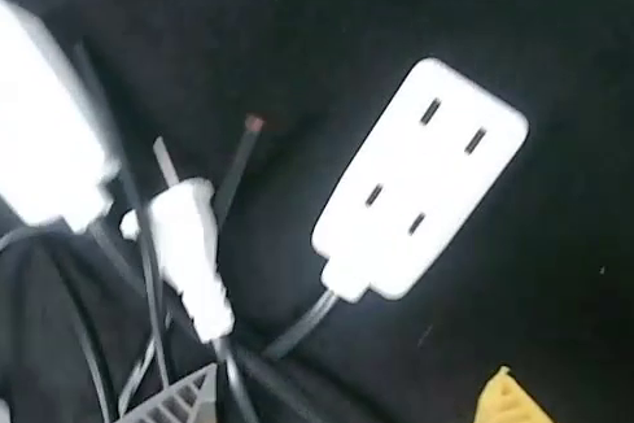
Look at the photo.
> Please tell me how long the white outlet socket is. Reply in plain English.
Measured end to end, the white outlet socket is approximately 2.2 inches.
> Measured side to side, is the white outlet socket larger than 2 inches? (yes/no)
no
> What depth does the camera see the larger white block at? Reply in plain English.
The range from the camera to the larger white block is 5.7 inches.
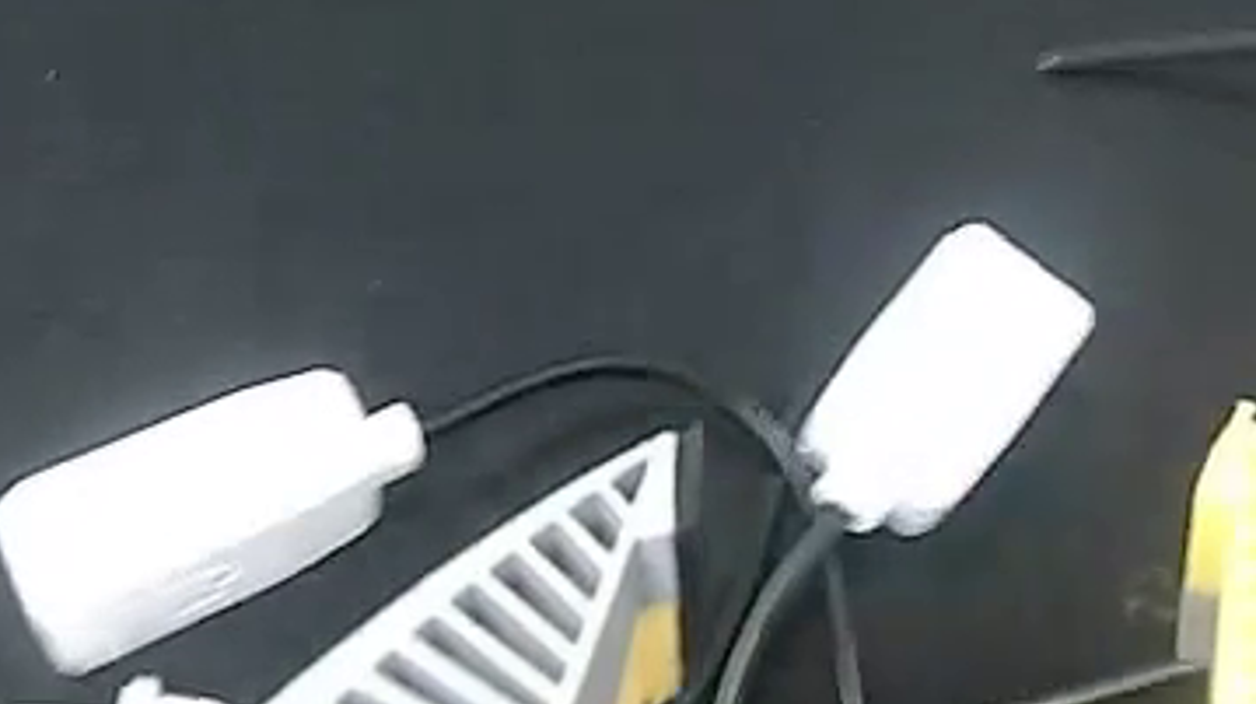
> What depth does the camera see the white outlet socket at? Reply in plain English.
The range from the camera to the white outlet socket is 10.8 inches.
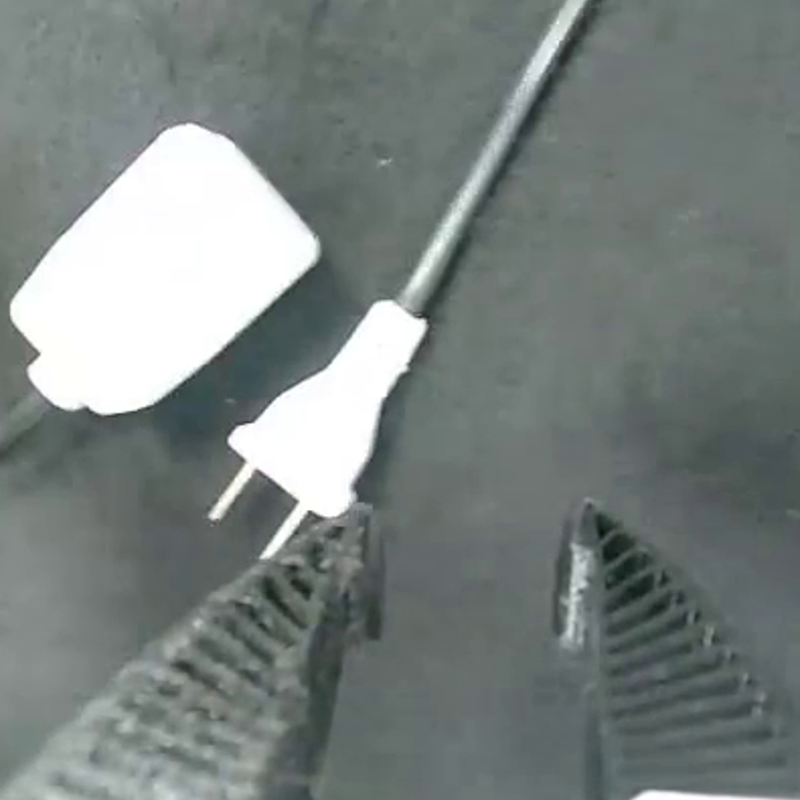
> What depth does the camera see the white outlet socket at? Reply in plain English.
The range from the camera to the white outlet socket is 6.2 inches.
